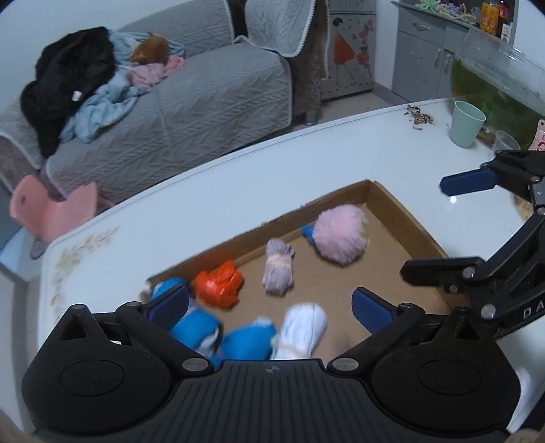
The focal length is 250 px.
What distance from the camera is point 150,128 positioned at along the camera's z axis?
70.9 centimetres

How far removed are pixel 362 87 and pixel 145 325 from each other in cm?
128.5

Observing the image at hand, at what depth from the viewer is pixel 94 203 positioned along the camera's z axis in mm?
655

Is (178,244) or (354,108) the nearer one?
(178,244)

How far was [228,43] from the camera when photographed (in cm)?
87.3

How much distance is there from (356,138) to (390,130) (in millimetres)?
79

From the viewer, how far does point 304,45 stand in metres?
0.711

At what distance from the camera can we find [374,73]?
1.000 meters

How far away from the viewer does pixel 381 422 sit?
0.044 meters

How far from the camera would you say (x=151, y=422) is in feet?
0.137

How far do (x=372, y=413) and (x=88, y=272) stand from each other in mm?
427

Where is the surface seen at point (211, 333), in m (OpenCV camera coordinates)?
(-0.066, 0.084, 0.245)

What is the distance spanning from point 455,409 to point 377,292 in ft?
0.807

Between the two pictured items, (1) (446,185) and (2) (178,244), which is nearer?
(1) (446,185)

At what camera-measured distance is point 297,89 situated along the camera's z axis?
0.828 meters

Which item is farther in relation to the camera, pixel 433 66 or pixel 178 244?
pixel 433 66

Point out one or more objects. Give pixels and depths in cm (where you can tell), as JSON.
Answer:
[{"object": "green cup", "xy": [467, 123], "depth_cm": 35.2}, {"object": "white rolled sock", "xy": [301, 329], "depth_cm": 23.7}, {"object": "rolled lilac sock", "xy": [278, 266], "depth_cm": 27.7}, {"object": "pink fluffy pompom", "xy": [341, 239], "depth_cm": 26.9}, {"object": "shallow cardboard box", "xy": [405, 218], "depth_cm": 27.7}, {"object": "glass fish tank", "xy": [501, 85]}]

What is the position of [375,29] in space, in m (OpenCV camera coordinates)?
(0.439, -0.985, 0.833)
